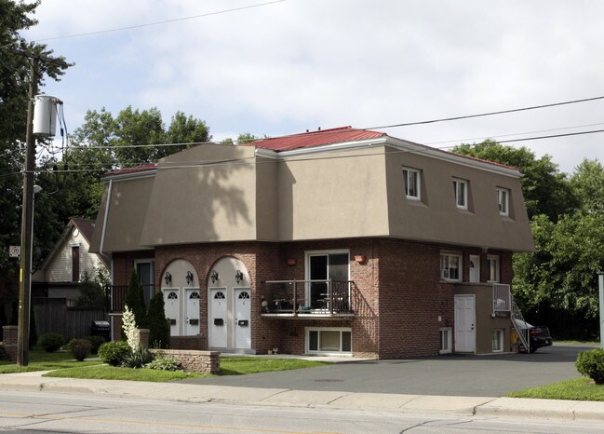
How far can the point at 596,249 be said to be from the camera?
46.6 meters

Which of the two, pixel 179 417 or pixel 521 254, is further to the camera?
pixel 521 254

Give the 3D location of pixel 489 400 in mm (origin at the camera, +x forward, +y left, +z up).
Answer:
(17922, -3799, -3715)

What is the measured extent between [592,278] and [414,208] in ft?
63.5

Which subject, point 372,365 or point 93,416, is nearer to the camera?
point 93,416

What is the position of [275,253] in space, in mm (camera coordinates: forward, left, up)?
(33188, 1010, -1376)

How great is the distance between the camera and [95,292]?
47.6m

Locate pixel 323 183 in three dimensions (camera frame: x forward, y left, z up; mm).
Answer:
(31484, -760, 1173)

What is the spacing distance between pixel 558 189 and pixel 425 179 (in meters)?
36.5

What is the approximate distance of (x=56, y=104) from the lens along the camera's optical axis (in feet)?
89.1

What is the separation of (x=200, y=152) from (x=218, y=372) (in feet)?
38.6

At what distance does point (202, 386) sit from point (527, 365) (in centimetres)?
1140

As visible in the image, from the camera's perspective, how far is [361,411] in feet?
57.4

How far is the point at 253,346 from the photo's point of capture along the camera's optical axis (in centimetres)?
3225

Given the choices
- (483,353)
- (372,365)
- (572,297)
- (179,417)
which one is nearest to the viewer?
(179,417)

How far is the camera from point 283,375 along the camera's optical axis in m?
24.0

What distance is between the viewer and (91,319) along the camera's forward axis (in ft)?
141

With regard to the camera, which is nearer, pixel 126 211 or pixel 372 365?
pixel 372 365

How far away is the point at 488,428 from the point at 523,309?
122 ft

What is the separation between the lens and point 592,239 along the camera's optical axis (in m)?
47.0

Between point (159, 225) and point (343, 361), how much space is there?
10072 millimetres

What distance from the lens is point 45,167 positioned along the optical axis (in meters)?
39.3

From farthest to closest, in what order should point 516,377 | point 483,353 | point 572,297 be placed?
point 572,297 > point 483,353 > point 516,377
